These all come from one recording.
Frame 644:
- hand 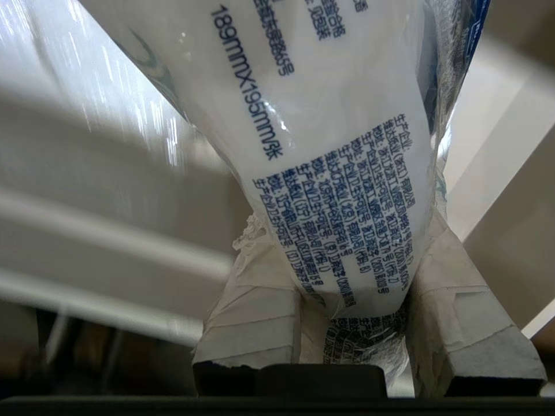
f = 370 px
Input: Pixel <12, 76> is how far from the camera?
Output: 34.5cm
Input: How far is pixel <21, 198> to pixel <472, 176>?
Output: 39.6cm
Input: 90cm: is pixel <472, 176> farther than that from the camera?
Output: nope
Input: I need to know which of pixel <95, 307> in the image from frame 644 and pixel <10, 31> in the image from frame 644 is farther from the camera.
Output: pixel <10, 31> in the image from frame 644
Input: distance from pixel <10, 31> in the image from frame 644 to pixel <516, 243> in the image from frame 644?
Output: 48.5cm
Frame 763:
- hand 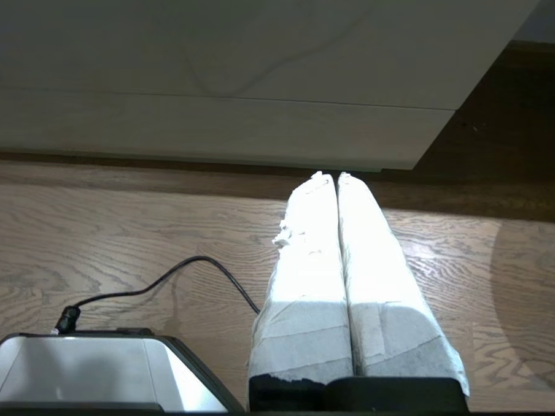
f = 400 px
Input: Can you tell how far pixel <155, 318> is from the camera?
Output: 85.8cm
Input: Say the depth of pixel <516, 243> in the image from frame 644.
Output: 34.2cm
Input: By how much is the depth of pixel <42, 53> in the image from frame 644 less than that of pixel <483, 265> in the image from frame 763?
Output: 49.7cm
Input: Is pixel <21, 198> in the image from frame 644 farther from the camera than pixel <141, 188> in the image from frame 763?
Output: nope
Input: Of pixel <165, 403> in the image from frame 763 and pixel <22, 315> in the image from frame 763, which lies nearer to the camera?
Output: pixel <165, 403> in the image from frame 763
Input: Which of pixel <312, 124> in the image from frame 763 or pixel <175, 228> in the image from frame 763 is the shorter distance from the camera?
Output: pixel <312, 124> in the image from frame 763
